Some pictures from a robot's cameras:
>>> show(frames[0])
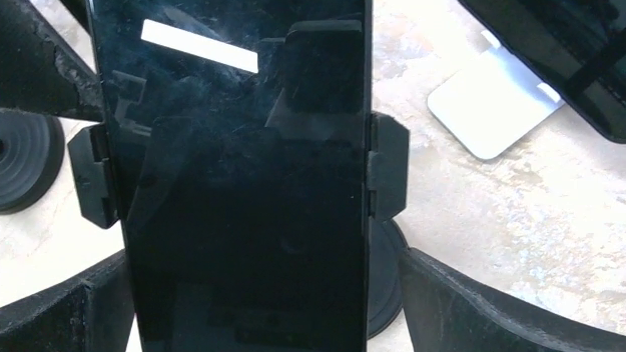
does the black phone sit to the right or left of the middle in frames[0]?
Right
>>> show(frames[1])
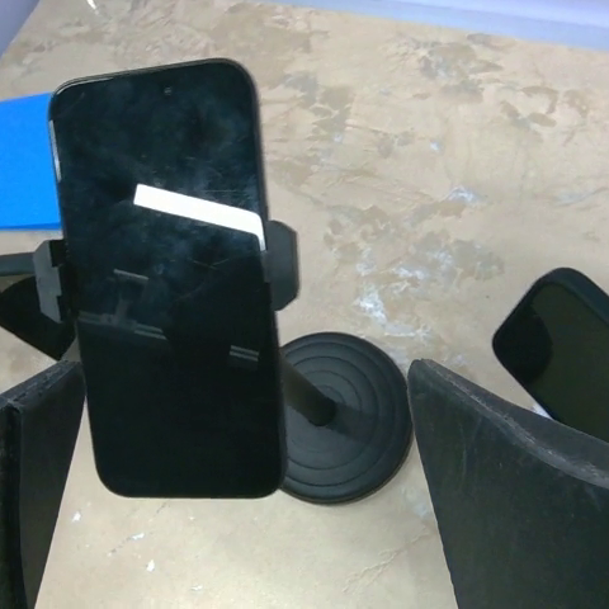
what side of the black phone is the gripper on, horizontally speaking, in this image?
Left
